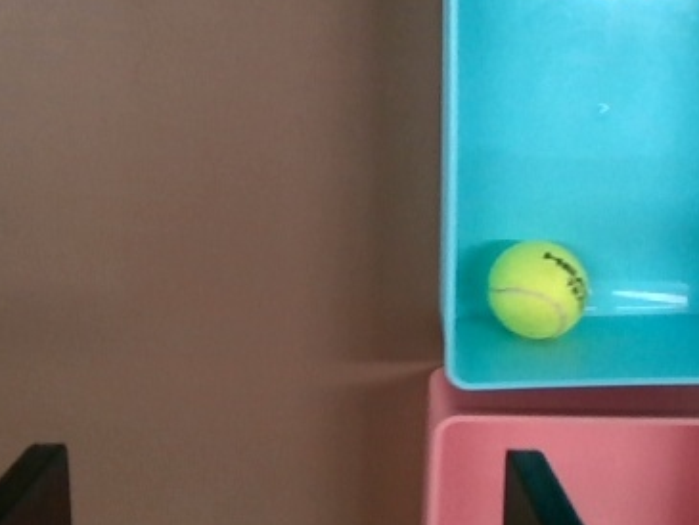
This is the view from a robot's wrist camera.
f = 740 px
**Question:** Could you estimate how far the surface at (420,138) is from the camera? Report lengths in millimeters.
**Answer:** 508 millimeters

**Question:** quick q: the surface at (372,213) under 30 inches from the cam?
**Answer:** yes

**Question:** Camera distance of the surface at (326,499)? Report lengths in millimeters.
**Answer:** 571 millimeters

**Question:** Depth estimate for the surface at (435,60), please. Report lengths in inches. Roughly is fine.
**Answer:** 19 inches

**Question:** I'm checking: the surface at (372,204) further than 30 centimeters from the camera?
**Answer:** yes

